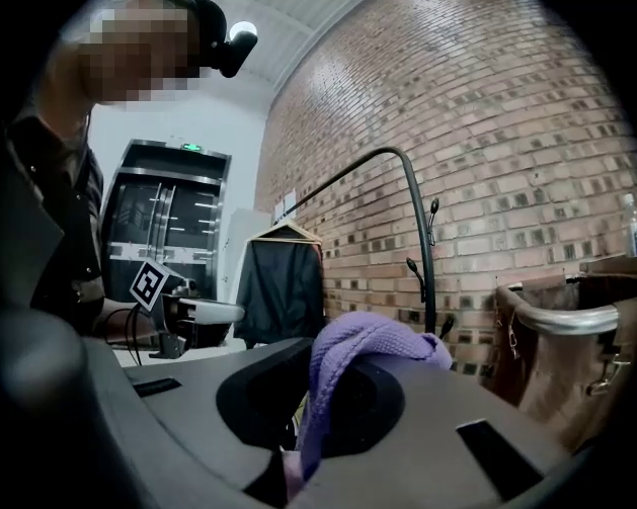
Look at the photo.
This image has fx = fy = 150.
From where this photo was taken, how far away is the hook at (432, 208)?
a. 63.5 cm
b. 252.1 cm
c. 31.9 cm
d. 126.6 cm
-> c.
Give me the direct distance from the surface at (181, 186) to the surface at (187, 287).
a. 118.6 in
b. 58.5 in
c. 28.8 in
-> a.
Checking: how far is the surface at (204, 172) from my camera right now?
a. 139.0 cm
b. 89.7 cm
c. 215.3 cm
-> c.
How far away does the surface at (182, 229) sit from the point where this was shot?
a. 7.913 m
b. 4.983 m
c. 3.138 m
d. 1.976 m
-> d.
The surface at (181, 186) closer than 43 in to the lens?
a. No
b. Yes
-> a.
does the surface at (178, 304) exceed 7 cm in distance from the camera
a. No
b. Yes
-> b.
